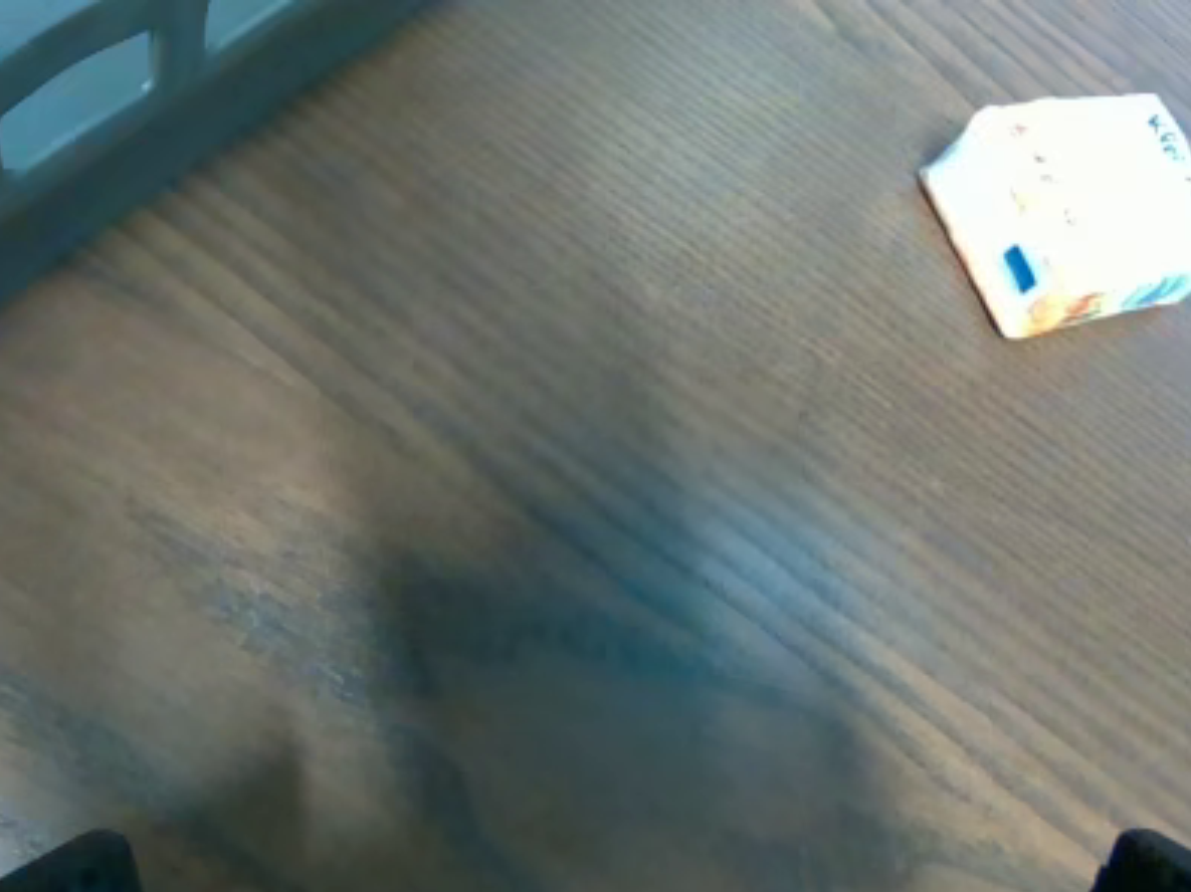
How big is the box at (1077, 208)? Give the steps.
Actual size ≈ 5.9 cm
Edge pixels: (1023, 103), (1131, 312)
Size in the image = √((1131 − 1023)² + (312 − 103)²) = 235 px
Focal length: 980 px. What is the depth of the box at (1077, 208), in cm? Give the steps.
Depth = focal length × actual size / size in the image = 980 × 5.9 / 235 = 24.6 cm
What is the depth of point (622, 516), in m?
0.191
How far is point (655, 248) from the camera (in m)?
0.215
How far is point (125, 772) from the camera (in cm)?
14.7
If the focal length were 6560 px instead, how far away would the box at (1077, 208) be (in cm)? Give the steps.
Depth = focal length × actual size / size in the image = 6560 × 5.9 / 235 = 164.7 cm
